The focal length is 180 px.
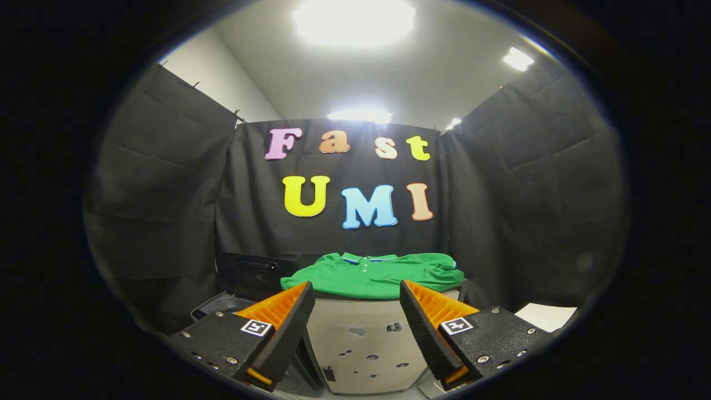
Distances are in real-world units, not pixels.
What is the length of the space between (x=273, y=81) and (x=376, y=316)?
3063 mm

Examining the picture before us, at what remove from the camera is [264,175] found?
1.149 metres

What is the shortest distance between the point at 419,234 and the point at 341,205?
1.822 ft

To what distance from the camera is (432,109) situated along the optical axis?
253.3 centimetres

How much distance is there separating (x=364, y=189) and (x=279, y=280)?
33.18 inches

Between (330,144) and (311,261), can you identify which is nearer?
(311,261)

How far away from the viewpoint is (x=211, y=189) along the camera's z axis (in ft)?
2.987

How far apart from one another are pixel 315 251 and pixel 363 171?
2.258 feet

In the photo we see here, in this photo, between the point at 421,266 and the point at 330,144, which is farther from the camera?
the point at 330,144

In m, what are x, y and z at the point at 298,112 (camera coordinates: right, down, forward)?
(-1.114, -1.928, 2.683)

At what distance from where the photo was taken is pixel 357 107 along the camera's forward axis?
8.713ft

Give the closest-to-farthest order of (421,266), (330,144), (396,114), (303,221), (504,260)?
1. (421,266)
2. (504,260)
3. (303,221)
4. (330,144)
5. (396,114)

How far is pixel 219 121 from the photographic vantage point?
37.53 inches

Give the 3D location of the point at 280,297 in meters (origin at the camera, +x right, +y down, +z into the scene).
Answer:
(-0.061, 0.079, 0.114)

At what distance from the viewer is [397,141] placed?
1325 millimetres

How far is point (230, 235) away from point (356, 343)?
1.050 metres

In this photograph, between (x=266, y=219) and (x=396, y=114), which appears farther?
(x=396, y=114)

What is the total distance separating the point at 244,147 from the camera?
3.793 feet

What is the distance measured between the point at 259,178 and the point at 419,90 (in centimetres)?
260.8

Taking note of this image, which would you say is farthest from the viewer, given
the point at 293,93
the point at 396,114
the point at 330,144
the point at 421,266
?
the point at 396,114

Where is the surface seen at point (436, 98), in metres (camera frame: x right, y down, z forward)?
(1.215, -2.006, 2.243)

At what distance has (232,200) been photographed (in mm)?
1000

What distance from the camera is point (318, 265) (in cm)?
47.4
